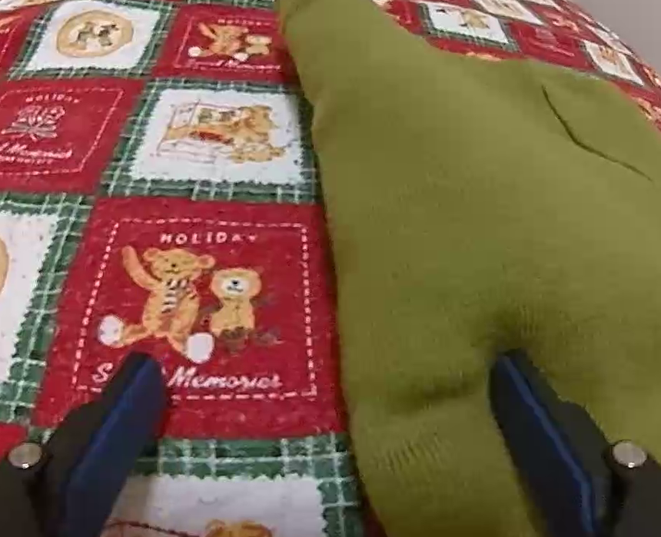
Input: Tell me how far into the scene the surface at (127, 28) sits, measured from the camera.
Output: 8.9 inches.
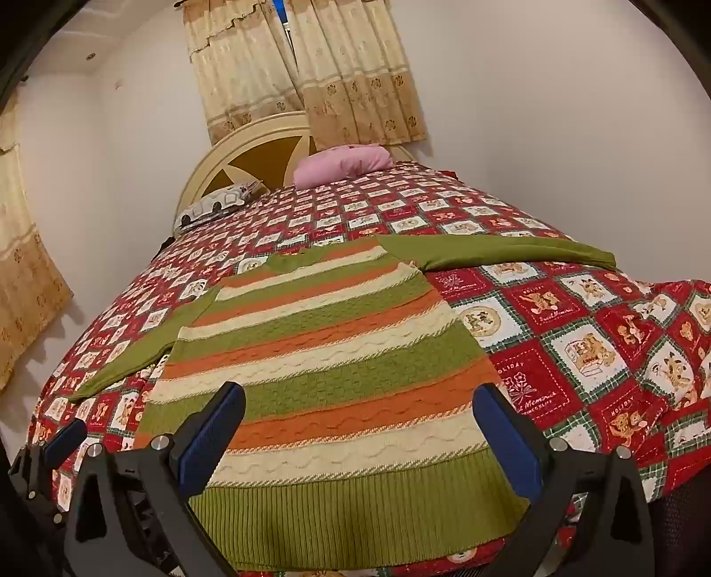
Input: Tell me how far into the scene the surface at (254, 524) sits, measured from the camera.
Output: 6.1 inches.
